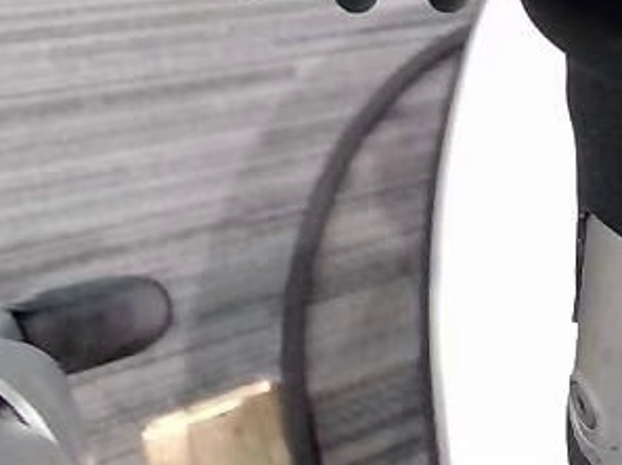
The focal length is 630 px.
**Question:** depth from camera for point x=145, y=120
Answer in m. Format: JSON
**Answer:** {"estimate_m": 0.582}

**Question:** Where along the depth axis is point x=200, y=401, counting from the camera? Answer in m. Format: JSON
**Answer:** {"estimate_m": 0.566}

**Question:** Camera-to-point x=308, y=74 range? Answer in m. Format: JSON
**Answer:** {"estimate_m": 0.610}

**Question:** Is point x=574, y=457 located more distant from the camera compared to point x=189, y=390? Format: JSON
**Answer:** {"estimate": false}

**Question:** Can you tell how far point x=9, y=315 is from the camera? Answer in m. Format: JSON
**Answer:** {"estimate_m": 0.540}

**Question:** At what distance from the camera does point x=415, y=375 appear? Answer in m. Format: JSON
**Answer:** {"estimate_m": 0.596}

